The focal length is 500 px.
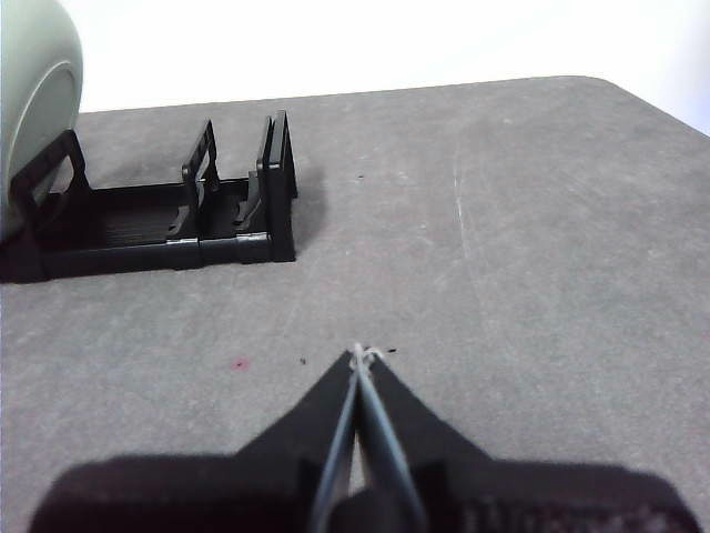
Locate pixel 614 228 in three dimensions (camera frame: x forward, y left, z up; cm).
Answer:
(39.2, -19.5, 2.9)

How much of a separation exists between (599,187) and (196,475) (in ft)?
1.519

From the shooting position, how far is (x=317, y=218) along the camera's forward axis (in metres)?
0.430

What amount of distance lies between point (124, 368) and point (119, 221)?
0.592ft

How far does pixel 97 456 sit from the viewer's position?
0.799ft

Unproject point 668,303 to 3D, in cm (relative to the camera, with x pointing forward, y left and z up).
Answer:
(31.7, -19.2, -2.4)

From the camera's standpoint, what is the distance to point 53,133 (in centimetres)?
38.1

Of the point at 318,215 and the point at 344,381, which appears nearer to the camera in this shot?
the point at 344,381

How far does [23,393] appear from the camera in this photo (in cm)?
27.8

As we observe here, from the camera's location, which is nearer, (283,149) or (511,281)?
(511,281)

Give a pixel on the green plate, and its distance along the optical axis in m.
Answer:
(32, 79), 0.312 m

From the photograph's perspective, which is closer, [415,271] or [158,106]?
[415,271]

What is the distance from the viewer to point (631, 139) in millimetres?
531

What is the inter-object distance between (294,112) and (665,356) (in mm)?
524

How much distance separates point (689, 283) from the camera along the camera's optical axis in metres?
0.332

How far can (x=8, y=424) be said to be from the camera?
0.261 metres

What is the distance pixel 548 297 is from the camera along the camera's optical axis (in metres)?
0.328

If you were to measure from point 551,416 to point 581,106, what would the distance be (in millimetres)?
496
